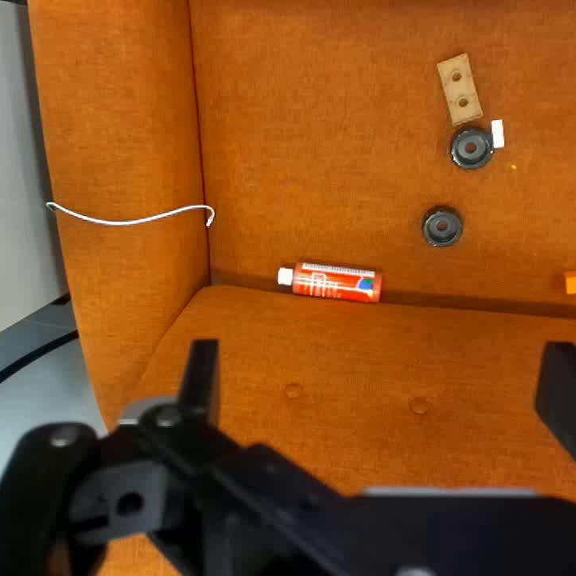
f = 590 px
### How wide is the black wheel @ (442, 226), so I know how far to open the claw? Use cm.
about 6.1 cm

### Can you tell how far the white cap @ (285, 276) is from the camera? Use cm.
about 98.8 cm

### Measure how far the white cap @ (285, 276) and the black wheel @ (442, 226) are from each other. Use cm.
about 26.6 cm

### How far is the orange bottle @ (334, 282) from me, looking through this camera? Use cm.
about 95.8 cm

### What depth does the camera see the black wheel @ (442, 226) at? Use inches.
about 35.6 in

